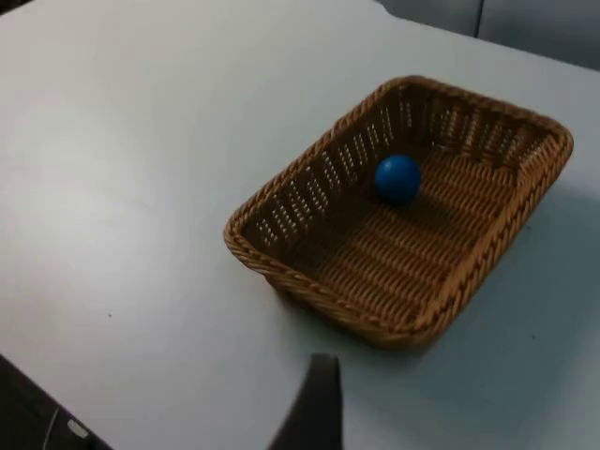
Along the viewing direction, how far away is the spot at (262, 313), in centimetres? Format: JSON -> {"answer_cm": 48.2}
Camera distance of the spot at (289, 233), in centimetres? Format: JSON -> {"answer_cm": 51.6}
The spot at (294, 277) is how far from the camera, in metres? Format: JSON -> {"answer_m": 0.430}
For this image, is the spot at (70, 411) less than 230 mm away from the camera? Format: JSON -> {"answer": false}
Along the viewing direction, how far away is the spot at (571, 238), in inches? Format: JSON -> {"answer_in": 20.5}
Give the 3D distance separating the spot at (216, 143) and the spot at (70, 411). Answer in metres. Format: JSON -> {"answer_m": 0.329}
